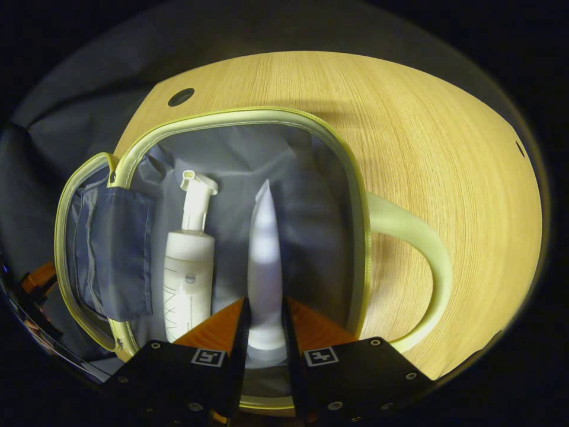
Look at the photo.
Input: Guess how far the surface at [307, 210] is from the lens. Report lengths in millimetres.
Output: The surface at [307, 210] has a depth from the camera of 155 millimetres.
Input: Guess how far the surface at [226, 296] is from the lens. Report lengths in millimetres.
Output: The surface at [226, 296] has a depth from the camera of 160 millimetres.
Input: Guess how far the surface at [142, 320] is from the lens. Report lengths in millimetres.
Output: The surface at [142, 320] has a depth from the camera of 139 millimetres.
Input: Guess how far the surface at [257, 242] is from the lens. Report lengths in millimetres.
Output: The surface at [257, 242] has a depth from the camera of 130 millimetres.
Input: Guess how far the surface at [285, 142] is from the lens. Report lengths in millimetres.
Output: The surface at [285, 142] has a depth from the camera of 148 millimetres.
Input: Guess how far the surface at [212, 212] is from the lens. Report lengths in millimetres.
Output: The surface at [212, 212] has a depth from the camera of 178 millimetres.
